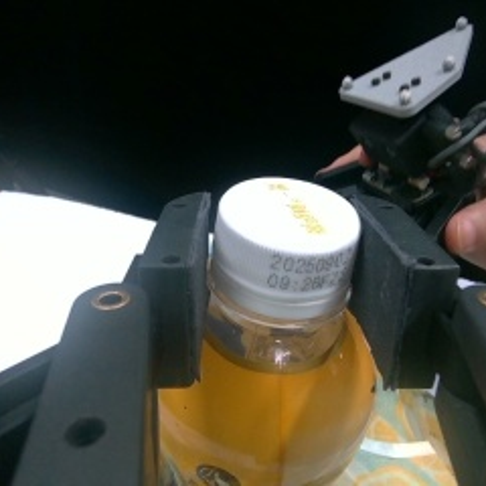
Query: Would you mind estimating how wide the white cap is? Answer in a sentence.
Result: I'd estimate 1.2 inches.
